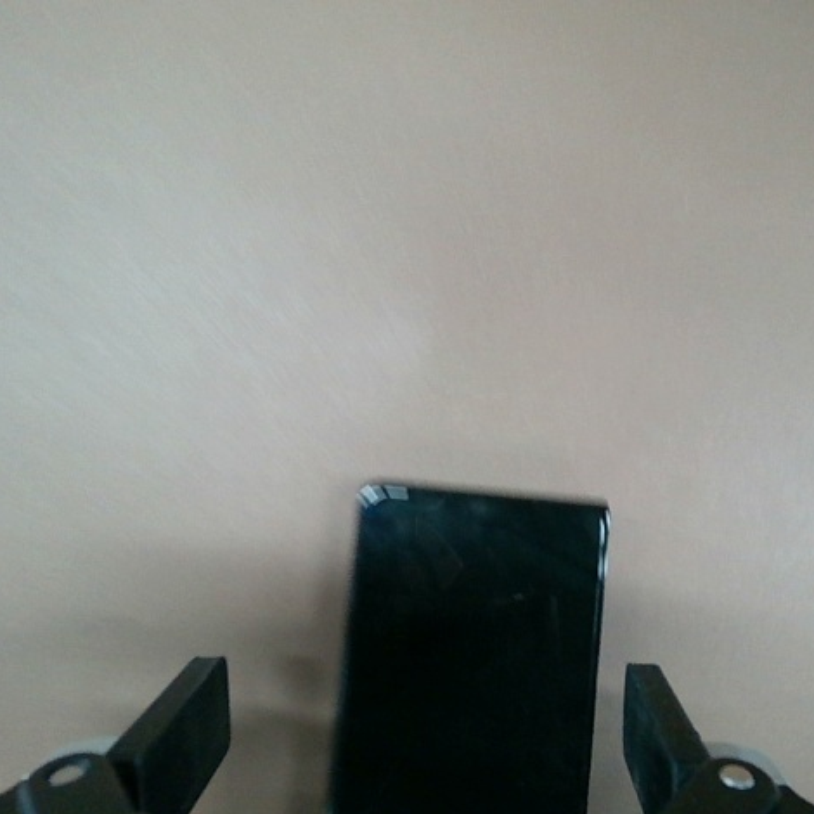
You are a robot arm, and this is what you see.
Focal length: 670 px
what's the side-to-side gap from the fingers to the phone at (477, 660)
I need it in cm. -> 1.2 centimeters right, approximately.
